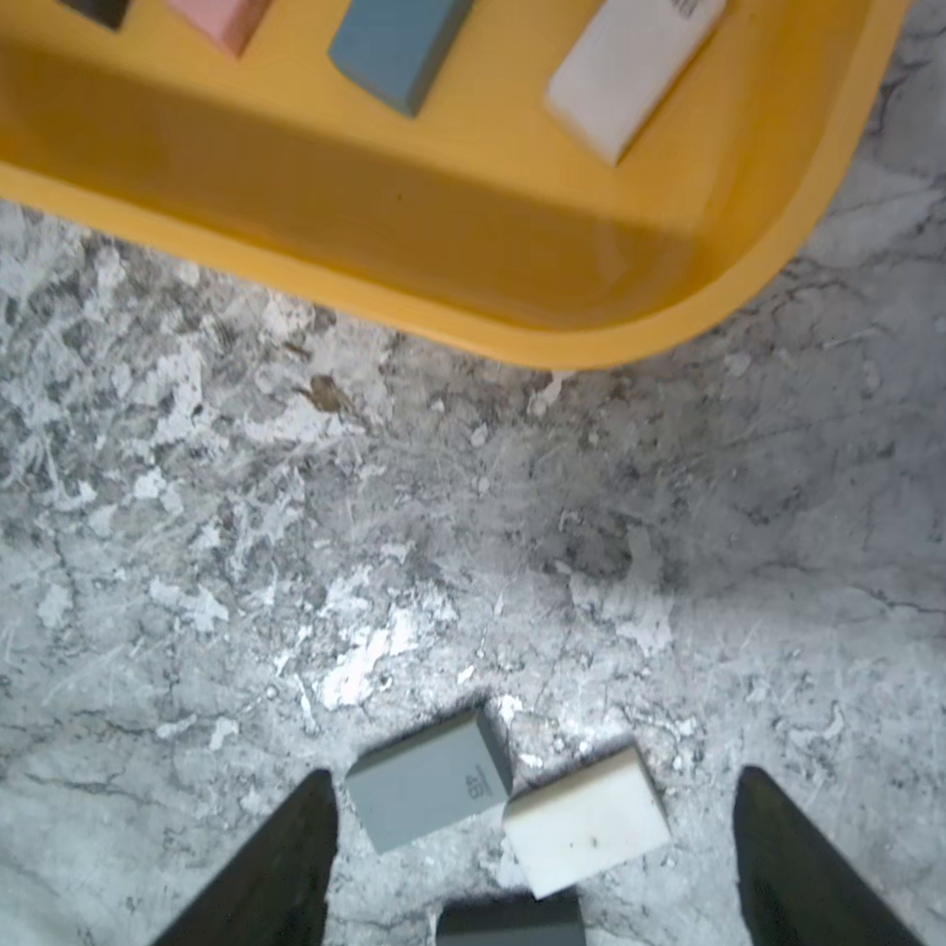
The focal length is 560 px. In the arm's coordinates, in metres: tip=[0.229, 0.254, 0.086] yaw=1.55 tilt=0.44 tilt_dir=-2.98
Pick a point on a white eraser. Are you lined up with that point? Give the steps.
White eraser: at (582, 824)
Going straight down, the gripper lands at: (562, 658)
Error right in the image ≈ 0.007 m
Error up in the image ≈ -0.043 m
Image right, in the arm's axes = (cos(yaw), sin(yaw)) = (cos(1.55), sin(1.55)) = (0.021, 1.000)
Image up, in the arm's axes = (-sin(yaw), cos(yaw)) = (-1.000, 0.021)
Move = error right × image right + error up × image up = 0.007 × (0.021, 1.000) + (-0.043) × (-1.000, 0.021) = (0.043, 0.006) m
Goal = tip + move = (0.229, 0.254) + (0.043, 0.006) = (0.272, 0.260) m
Length of the move = √(0.043² + 0.006²) = 0.043 m
Lined up (within 0.02 m)? 0.043 ≥ 0.02, so no
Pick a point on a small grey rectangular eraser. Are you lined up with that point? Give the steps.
Small grey rectangular eraser: at (442, 775)
Going straight down, the gripper lands at: (562, 658)
Error right in the image ≈ -0.034 m
Error up in the image ≈ -0.031 m
Image right, in the arm's axes = (cos(yaw), sin(yaw)) = (cos(1.55), sin(1.55)) = (0.021, 1.000)
Image up, in the arm's axes = (-sin(yaw), cos(yaw)) = (-1.000, 0.021)
Move = error right × image right + error up × image up = -0.034 × (0.021, 1.000) + (-0.031) × (-1.000, 0.021) = (0.030, -0.035) m
Goal = tip + move = (0.229, 0.254) + (0.030, -0.035) = (0.259, 0.219) m
Length of the move = √(0.030² + (-0.035)²) = 0.046 m
Lined up (within 0.02 m)? 0.046 ≥ 0.02, so no
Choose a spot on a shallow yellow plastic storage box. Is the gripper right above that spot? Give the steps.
Shallow yellow plastic storage box: at (453, 224)
Going straight down, the gripper lands at: (562, 658)
Error right in the image ≈ -0.031 m
Error up in the image ≈ 0.118 m
Image right, in the arm's axes = (cos(yaw), sin(yaw)) = (cos(1.55), sin(1.55)) = (0.021, 1.000)
Image up, in the arm's axes = (-sin(yaw), cos(yaw)) = (-1.000, 0.021)
Move = error right × image right + error up × image up = -0.031 × (0.021, 1.000) + 0.118 × (-1.000, 0.021) = (-0.119, -0.029) m
Goal = tip + move = (0.229, 0.254) + (-0.119, -0.029) = (0.110, 0.225) m
Length of the move = √((-0.119)² + (-0.029)²) = 0.122 m
Lined up (within 0.02 m)? 0.122 ≥ 0.02, so no
